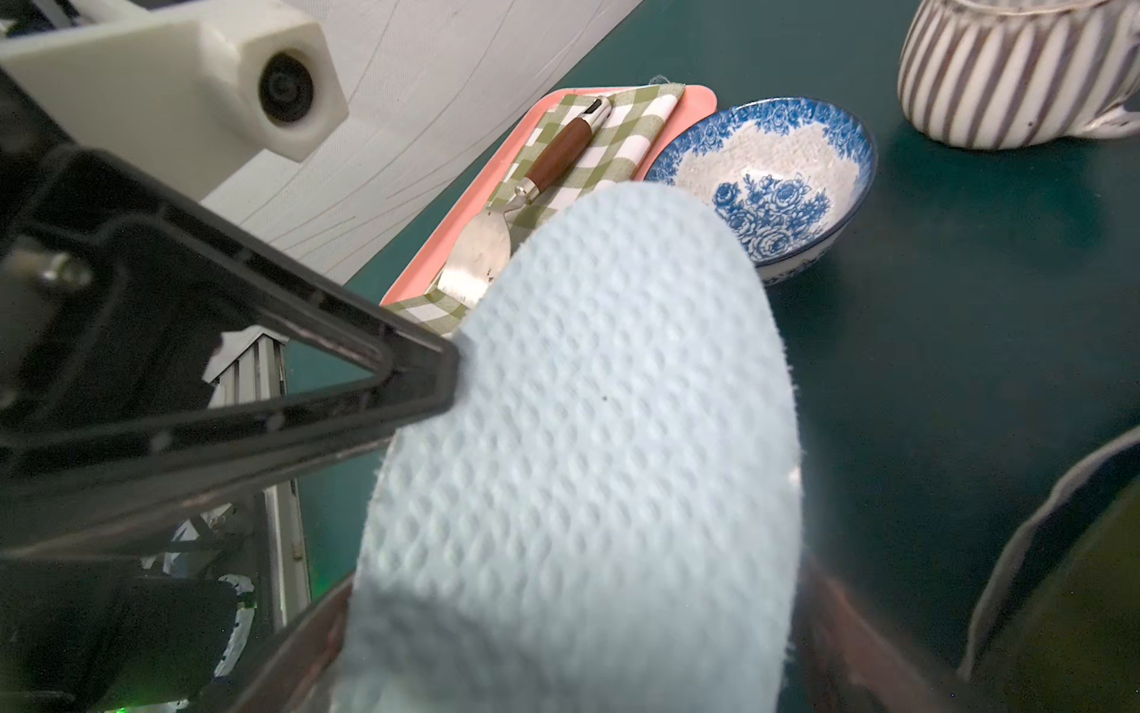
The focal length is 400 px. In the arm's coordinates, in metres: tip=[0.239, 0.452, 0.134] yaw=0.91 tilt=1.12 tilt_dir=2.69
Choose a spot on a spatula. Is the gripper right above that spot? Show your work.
Spatula: pixel (481, 254)
Where the gripper would land: (578, 578)
Offset right in the image ~ -0.129 m
Offset up in the image ~ 0.248 m
Image right, in the arm's axes = (cos(yaw), sin(yaw)) = (cos(0.91), sin(0.91)) = (0.614, 0.790)
Image up, in the arm's axes = (-sin(yaw), cos(yaw)) = (-0.790, 0.614)
Move = offset right * image right + offset up * image up = -0.129 * (0.614, 0.790) + 0.248 * (-0.790, 0.614) = (-0.275, 0.050) m
Target = tip + move = (0.239, 0.452) + (-0.275, 0.050) = (-0.036, 0.502) m
Distance to move = sqrt((-0.275)**2 + 0.050**2) = 0.280 m
Lined up (within 0.02 m)? 0.280 >= 0.02, so no
